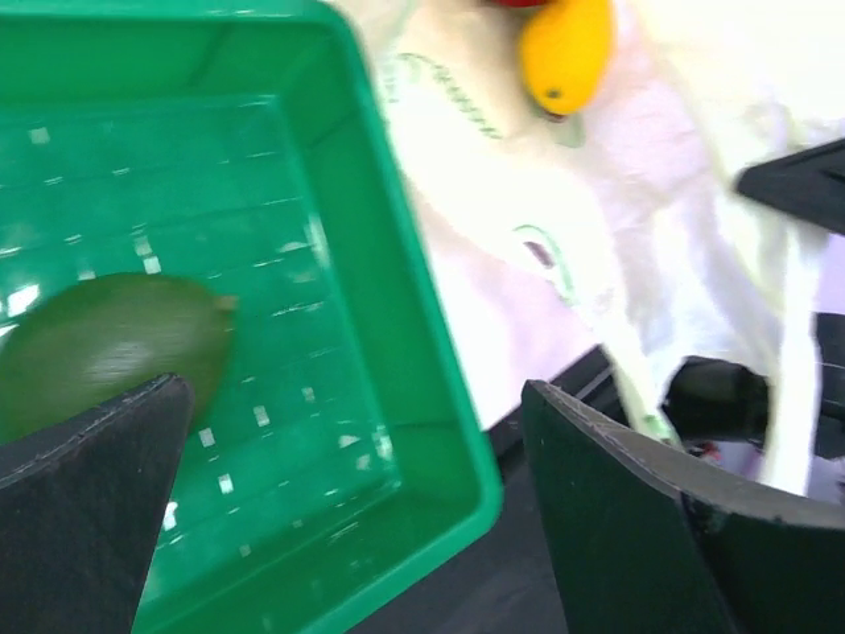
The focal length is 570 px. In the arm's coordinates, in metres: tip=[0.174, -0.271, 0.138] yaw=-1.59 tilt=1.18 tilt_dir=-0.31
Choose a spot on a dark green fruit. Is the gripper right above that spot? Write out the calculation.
Dark green fruit: pixel (135, 326)
Spot straight below the gripper: (198, 409)
Error right in the picture ≈ -0.039 m
Error up in the picture ≈ 0.024 m
Picture right, in the arm's axes = (cos(yaw), sin(yaw)) = (cos(-1.59), sin(-1.59)) = (-0.019, -1.000)
Picture up, in the arm's axes = (-sin(yaw), cos(yaw)) = (1.000, -0.019)
Move = error right * picture right + error up * picture up = -0.039 * (-0.019, -1.000) + 0.024 * (1.000, -0.019) = (0.025, 0.039) m
Goal = tip + move = (0.174, -0.271) + (0.025, 0.039) = (0.199, -0.232) m
Distance to move = sqrt(0.025^2 + 0.039^2) = 0.046 m
Lined up (within 0.02 m)? 0.046 >= 0.02, so no
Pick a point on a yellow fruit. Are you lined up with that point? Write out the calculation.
Yellow fruit: pixel (567, 32)
Spot straight below the gripper: (198, 409)
Error right in the picture ≈ 0.210 m
Error up in the picture ≈ 0.252 m
Picture right, in the arm's axes = (cos(yaw), sin(yaw)) = (cos(-1.59), sin(-1.59)) = (-0.019, -1.000)
Picture up, in the arm's axes = (-sin(yaw), cos(yaw)) = (1.000, -0.019)
Move = error right * picture right + error up * picture up = 0.210 * (-0.019, -1.000) + 0.252 * (1.000, -0.019) = (0.248, -0.215) m
Goal = tip + move = (0.174, -0.271) + (0.248, -0.215) = (0.422, -0.486) m
Distance to move = sqrt(0.248^2 + (-0.215)^2) = 0.328 m
Lined up (within 0.02 m)? 0.328 >= 0.02, so no
